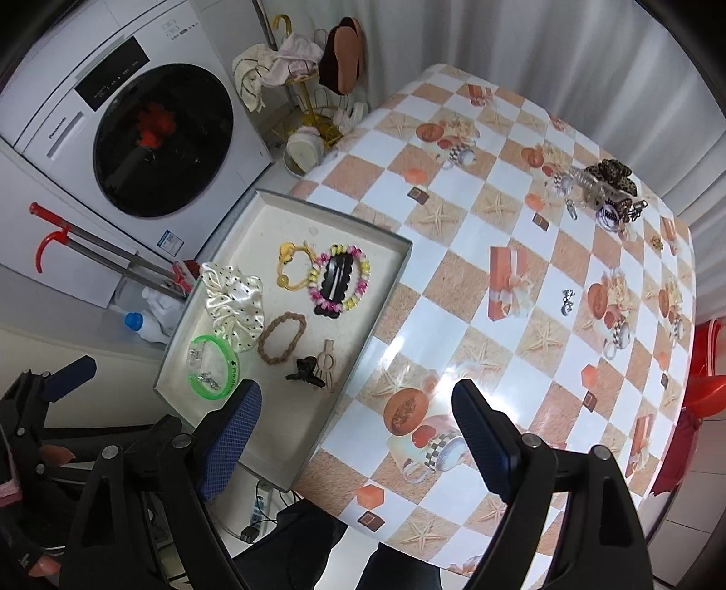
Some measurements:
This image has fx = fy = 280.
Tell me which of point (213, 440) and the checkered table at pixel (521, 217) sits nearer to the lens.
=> point (213, 440)
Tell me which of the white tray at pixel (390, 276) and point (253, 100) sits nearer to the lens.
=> the white tray at pixel (390, 276)
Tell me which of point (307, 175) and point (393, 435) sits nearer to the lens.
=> point (393, 435)
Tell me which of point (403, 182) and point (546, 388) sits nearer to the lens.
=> point (546, 388)
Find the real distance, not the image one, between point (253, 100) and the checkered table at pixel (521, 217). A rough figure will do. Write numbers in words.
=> eight hundred forty-seven millimetres
